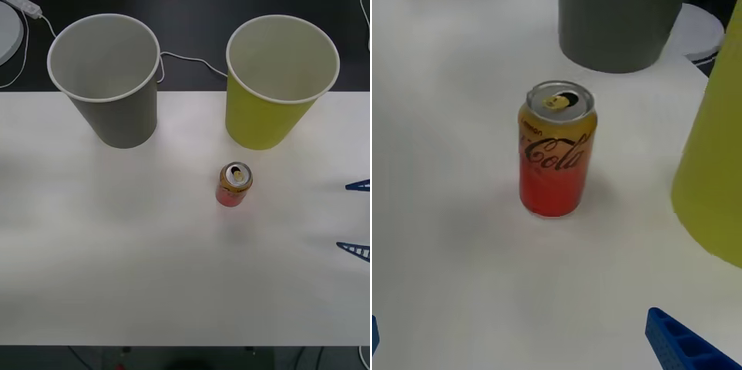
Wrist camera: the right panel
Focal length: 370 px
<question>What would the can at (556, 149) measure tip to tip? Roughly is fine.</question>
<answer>13cm</answer>
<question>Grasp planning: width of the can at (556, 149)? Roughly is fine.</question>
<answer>6cm</answer>
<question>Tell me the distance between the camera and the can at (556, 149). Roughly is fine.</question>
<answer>29cm</answer>
